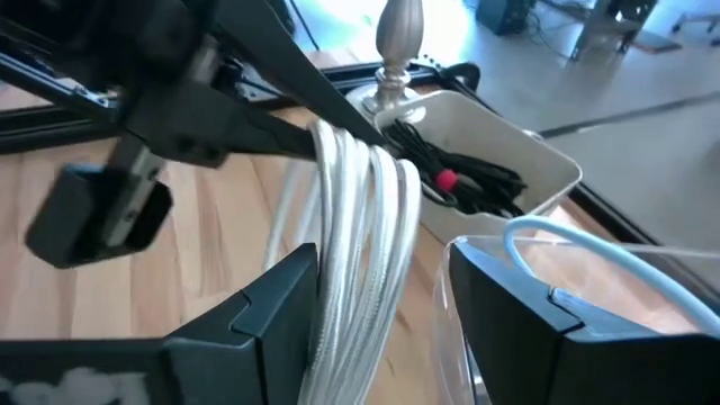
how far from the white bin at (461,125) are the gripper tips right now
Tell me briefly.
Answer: 38.2 centimeters in a straight line.
